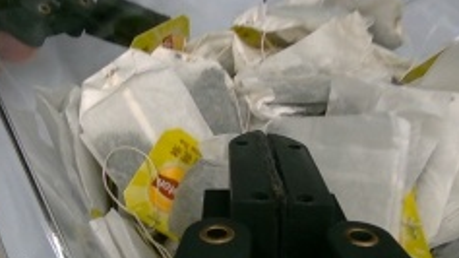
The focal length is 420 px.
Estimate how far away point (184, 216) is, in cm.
12.9
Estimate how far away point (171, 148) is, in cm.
13.8
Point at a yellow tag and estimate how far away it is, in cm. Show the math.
Location: (175, 154)
Endpoints: (148, 223), (175, 128)
Size in pixels = sqrt((175 - 148)^2 + (223 - 128)^2) = 99 px
Physical size ≈ 3.2 cm
Distance from the camera = focal length * physical size / size in pixels = 420 * 3.2 / 99 = 13.6 cm
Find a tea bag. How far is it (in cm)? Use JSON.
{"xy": [357, 144], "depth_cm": 12.6}
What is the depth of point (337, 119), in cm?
13.1
